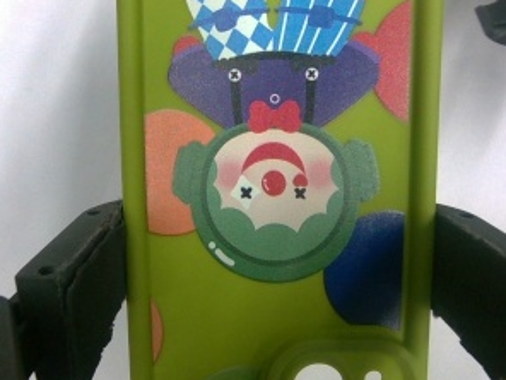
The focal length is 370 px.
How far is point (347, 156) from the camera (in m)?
0.08
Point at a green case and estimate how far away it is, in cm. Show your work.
Position in the image: (279, 84)
Edge pixels: (123, 198), (433, 198)
Size in pixels = 433 - 123 = 310 px
Real size: about 6.9 cm
Distance = focal length * real size / size in pixels = 370 * 6.9 / 310 = 8.2 cm
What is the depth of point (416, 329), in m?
0.08
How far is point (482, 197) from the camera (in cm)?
16.6
